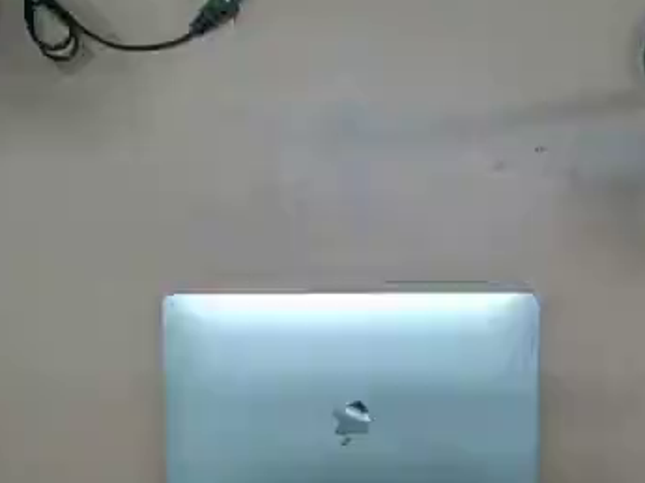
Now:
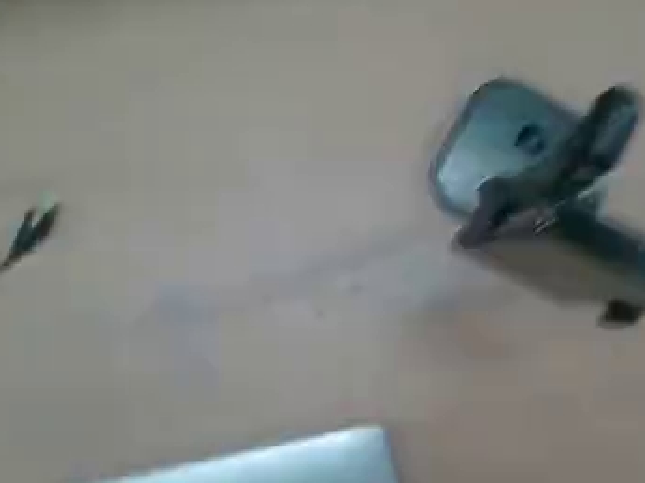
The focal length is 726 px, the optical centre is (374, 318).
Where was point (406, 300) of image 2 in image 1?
[590, 172]
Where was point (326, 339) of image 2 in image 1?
[497, 194]
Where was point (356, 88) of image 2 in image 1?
out of view
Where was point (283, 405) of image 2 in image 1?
[438, 252]
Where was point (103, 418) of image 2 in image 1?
[250, 225]
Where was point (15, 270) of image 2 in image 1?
[190, 49]
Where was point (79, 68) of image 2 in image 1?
out of view
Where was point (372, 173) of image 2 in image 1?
[587, 28]
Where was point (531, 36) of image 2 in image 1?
out of view
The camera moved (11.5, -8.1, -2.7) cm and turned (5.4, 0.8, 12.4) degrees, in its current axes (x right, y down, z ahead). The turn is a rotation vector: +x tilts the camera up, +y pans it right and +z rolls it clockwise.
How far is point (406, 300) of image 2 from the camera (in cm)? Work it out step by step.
Same point in image 1: (590, 172)
Lens distortion: small
With the camera's turn undone = (590, 172) rotated by (-5.4, -0.8, -12.4) degrees = (547, 201)
Parallax in x = 547 − 406 = 141 px
Pixels from centre = 547 − 374 = 173 px
Depth = (focal length × move right − pixels from centre × move ahead) / parallax = (726 × 11.5 − 173 × (-2.7)) / 141 = (8349 − (-467.1)) / 141 = 8816.1 / 141 = 62.5 cm
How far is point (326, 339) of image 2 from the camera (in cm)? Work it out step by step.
Same point in image 1: (497, 194)
Lens distortion: small
With the camera's turn undone = (497, 194) rotated by (-5.4, -0.8, -12.4) degrees = (463, 241)
Parallax in x = 463 − 326 = 137 px
Pixels from centre = 463 − 374 = 89 px
Depth = (focal length × move right − pixels from centre × move ahead) / parallax = (726 × 11.5 − 89 × (-2.7)) / 137 = (8349 − (-240.3)) / 137 = 8589.3 / 137 = 62.7 cm
